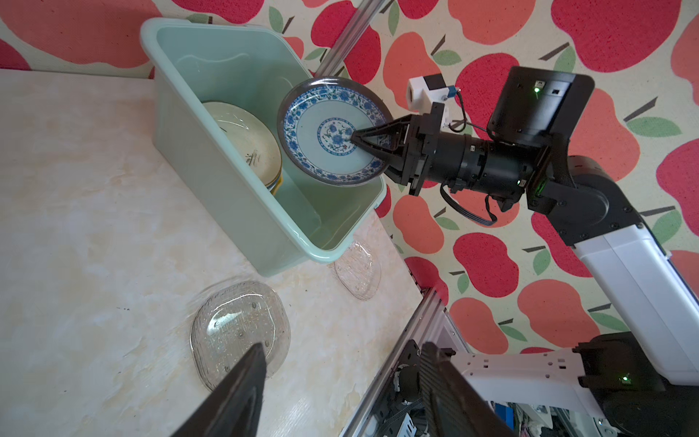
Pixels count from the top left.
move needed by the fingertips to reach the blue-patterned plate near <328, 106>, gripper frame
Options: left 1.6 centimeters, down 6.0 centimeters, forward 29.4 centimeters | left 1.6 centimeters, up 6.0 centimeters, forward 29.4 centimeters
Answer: left 1.6 centimeters, up 6.0 centimeters, forward 29.4 centimeters
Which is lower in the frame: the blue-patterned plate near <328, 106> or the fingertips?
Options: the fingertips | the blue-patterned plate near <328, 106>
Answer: the fingertips
